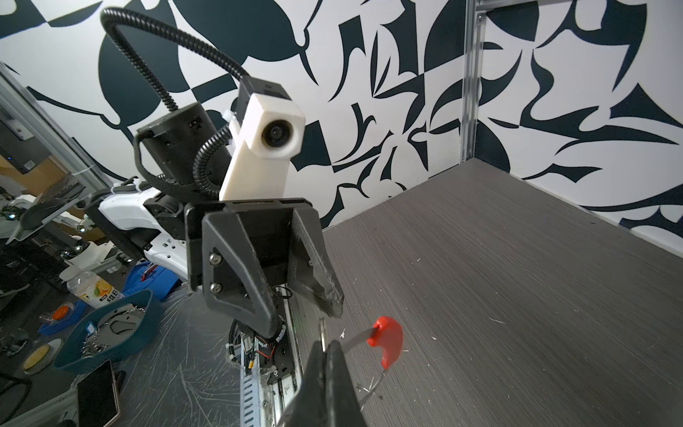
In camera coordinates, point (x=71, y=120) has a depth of 50.7 centimetres.
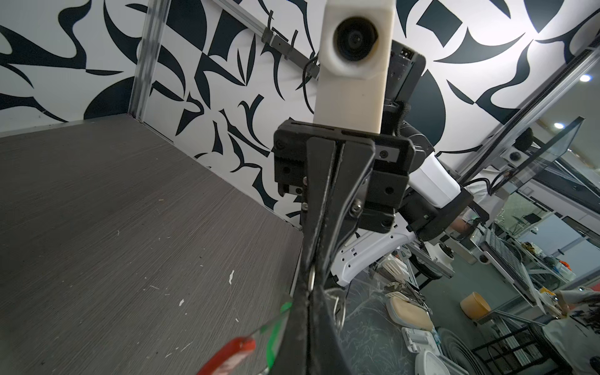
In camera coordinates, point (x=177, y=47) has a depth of 65.9 centimetres.
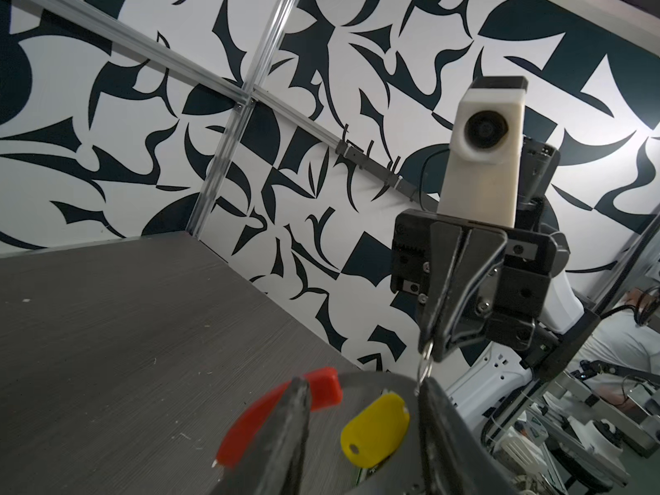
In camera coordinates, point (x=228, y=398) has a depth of 51.9 centimetres.
